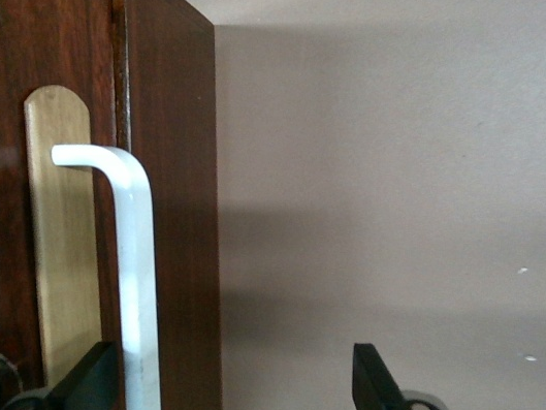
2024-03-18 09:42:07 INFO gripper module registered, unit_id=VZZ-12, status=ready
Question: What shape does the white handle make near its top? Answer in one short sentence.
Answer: It bends in a rounded curve, like a hook.

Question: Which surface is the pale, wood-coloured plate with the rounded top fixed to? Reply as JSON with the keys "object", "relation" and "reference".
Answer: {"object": "pale wood-coloured plate", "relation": "on", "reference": "dark brown wooden panel"}

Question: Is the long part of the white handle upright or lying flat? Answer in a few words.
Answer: Roughly upright

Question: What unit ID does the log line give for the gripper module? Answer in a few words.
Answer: VZZ-12

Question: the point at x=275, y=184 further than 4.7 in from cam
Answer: Yes.

